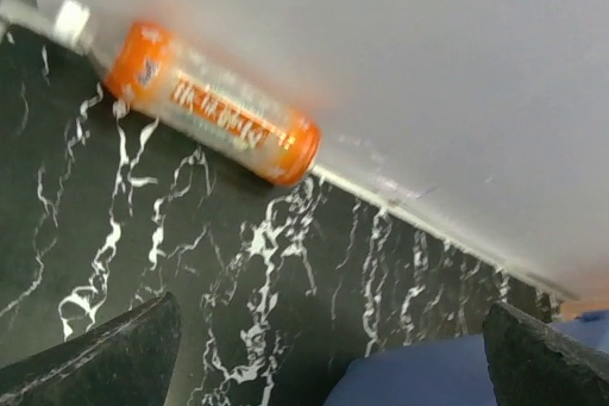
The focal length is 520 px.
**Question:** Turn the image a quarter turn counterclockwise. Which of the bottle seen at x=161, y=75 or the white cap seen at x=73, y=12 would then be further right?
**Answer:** The bottle

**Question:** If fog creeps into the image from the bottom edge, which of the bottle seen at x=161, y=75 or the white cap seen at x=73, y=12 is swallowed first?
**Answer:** The bottle

